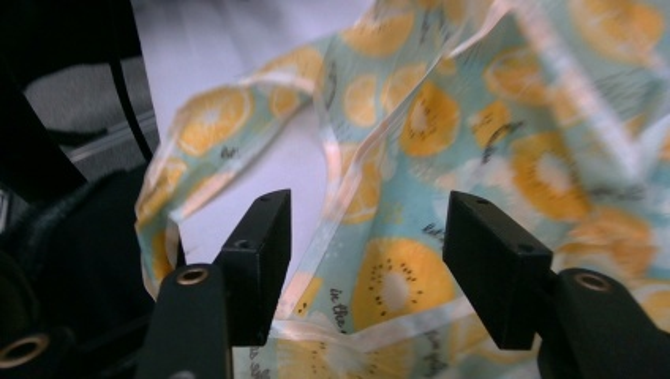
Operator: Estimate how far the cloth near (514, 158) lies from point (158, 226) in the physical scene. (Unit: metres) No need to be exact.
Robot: It's about 0.19 m.
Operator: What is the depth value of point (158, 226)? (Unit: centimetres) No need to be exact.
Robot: Point (158, 226) sits about 19 cm away.
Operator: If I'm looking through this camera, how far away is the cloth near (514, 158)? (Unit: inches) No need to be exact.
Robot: 6 in, roughly.
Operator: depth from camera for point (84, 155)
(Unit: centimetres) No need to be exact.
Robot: I'd say 110 cm.
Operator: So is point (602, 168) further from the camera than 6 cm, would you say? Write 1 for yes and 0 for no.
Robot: 1
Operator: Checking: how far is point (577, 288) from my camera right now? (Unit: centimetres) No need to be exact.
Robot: Around 6 cm.
